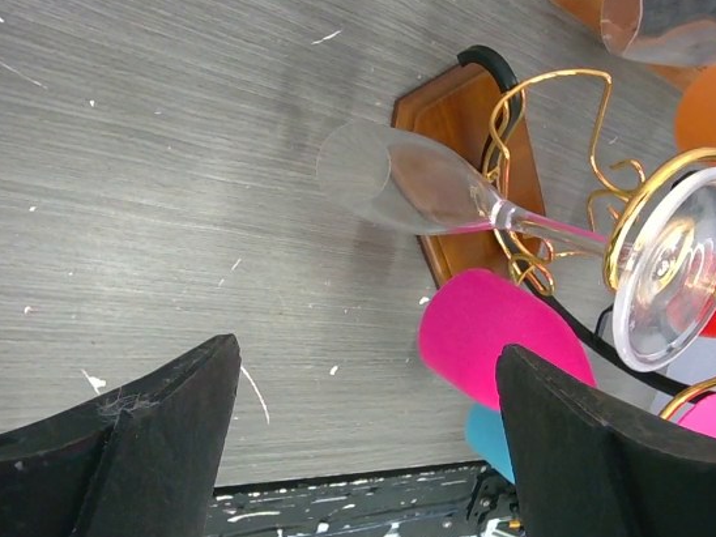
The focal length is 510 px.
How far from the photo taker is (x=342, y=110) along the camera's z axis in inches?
15.29

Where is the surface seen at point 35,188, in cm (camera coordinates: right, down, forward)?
(-19.3, -4.8, 31.2)

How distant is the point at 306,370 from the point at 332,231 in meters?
0.124

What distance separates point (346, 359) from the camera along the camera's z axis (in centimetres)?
46.4

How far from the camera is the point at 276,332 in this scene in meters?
0.420

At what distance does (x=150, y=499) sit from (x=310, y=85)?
0.329m

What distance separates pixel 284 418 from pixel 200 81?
28.0cm

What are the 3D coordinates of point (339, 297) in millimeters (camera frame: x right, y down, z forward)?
(-16, 25, 438)

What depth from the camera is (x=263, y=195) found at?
37.9 centimetres

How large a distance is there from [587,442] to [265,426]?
0.394 m

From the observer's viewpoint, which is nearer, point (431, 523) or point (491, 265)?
point (491, 265)

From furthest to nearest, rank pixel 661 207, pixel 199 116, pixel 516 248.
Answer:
pixel 516 248 → pixel 199 116 → pixel 661 207

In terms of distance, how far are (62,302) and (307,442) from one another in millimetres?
243

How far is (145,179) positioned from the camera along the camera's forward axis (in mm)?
339

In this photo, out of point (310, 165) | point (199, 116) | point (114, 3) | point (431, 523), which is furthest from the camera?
point (431, 523)

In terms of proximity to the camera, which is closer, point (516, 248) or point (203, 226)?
point (203, 226)

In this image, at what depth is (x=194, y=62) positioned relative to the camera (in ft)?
1.087

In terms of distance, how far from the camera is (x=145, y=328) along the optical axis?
0.369 meters

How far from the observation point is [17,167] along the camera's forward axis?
1.000 feet

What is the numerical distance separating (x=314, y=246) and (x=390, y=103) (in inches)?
4.98

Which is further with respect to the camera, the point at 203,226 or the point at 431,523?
the point at 431,523

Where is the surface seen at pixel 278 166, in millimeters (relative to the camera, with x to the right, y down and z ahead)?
(-57, -74, 379)

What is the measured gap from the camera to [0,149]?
298 mm
